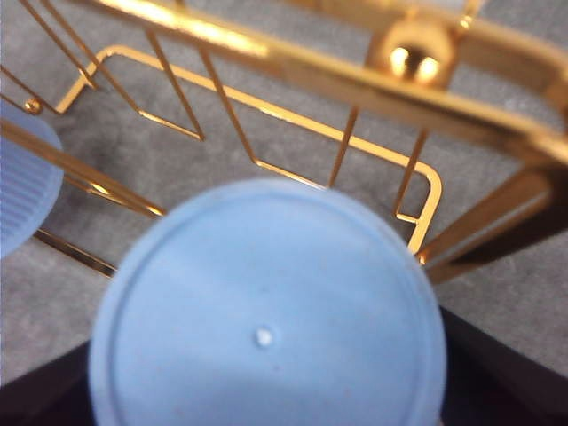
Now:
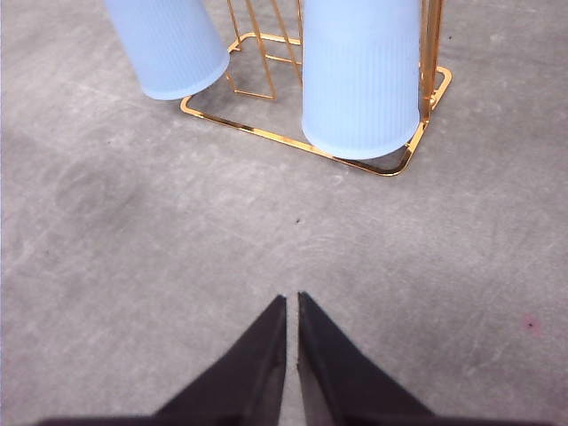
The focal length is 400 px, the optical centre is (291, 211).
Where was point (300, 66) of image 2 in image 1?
[200, 132]
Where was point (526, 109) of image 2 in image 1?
[552, 272]
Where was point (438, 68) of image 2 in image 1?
[421, 167]
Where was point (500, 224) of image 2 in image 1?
out of view
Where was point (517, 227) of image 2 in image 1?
out of view
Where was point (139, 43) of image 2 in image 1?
out of view
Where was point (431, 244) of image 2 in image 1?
out of view
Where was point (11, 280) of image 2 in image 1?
out of view
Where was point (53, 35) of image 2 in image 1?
out of view
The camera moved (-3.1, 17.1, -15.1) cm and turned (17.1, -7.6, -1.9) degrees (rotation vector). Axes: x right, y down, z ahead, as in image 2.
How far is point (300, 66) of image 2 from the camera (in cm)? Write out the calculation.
Same point in image 1: (200, 132)
Lens distortion: small
Without the rotation = (200, 132) rotated by (-17.1, 7.6, 1.9) degrees = (256, 251)
Shift in y = 251 - 66 = 185 px
Pixels from centre = 251 - 211 = 40 px
Depth = (focal length · move down - pixels from centre · move ahead) / shift = (400 · 17.1 - 40 · (-15.1)) / 185 = (6840 - (-604)) / 185 = 7444 / 185 = 40.2 cm
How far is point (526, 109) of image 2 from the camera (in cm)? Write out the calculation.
Same point in image 1: (552, 272)
Lens distortion: small
Without the rotation = (552, 272) rotated by (-17.1, 7.6, 1.9) degrees = (666, 432)
Shift in y = 432 - 109 = 323 px
Pixels from centre = 432 - 211 = 221 px
Depth = (focal length · move down - pixels from centre · move ahead) / shift = (400 · 17.1 - 221 · (-15.1)) / 323 = (6840 - (-3337.1)) / 323 = 10177.1 / 323 = 31.5 cm
